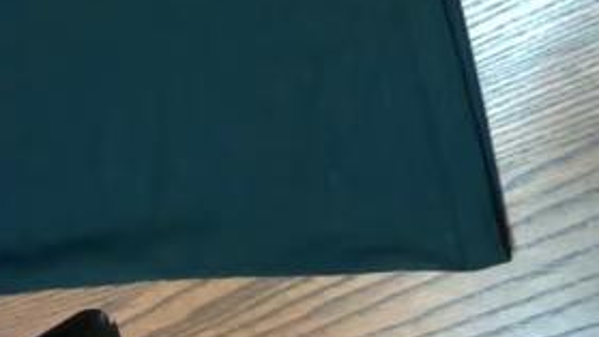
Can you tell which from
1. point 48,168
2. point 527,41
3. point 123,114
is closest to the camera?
point 527,41

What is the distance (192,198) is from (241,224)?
1.09 inches

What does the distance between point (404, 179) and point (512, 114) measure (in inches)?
2.12

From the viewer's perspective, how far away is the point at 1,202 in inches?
15.62

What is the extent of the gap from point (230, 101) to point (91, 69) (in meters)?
0.077

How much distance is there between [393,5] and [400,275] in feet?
0.388

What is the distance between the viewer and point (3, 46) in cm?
36.9

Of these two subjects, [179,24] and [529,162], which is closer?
[529,162]

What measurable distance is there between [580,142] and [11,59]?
0.281 m

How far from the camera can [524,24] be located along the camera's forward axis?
260mm

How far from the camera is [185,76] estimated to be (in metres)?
0.329

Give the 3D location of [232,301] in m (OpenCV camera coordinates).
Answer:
(-0.030, 0.063, 0.351)

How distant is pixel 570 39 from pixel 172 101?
182mm

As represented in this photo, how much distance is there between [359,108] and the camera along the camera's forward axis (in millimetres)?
297

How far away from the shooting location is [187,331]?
0.367 meters

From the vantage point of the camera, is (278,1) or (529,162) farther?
(278,1)

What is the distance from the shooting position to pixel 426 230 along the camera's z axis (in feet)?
0.980

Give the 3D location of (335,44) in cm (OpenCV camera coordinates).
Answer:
(1.6, -5.3, 29.4)

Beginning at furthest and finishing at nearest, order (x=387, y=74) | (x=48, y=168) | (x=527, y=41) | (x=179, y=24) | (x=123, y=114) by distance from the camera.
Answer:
(x=48, y=168) > (x=123, y=114) > (x=179, y=24) > (x=387, y=74) > (x=527, y=41)

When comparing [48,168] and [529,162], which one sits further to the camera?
[48,168]

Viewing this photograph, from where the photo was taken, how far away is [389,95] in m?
0.290

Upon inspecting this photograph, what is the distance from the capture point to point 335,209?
31.4cm

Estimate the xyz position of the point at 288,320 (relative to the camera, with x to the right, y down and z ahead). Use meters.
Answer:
(-0.003, 0.071, 0.341)
